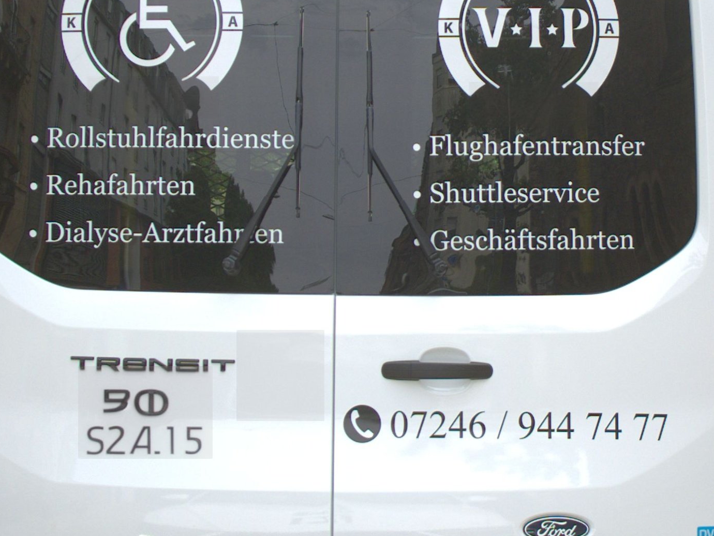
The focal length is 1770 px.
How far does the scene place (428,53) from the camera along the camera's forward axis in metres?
3.82

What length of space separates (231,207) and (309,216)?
19 cm

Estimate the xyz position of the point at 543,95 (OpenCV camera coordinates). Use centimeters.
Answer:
(41, -38, 390)

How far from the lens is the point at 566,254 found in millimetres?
3804

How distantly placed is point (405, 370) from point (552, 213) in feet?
1.58

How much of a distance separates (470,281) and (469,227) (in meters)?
0.12

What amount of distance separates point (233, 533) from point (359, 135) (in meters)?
0.88

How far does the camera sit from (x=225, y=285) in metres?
3.77

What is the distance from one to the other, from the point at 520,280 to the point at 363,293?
1.10ft

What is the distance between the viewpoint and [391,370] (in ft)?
12.3

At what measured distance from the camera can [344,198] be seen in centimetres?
377

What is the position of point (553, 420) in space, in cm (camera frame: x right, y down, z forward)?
(42, 32, 379)

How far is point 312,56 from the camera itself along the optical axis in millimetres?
3812

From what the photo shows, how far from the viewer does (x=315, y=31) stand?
381 cm

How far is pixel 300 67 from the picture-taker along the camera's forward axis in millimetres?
3832

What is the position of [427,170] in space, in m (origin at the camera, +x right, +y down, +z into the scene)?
(0.15, -0.21, 3.79)

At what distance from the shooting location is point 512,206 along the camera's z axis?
3.86 m

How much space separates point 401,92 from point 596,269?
56 centimetres
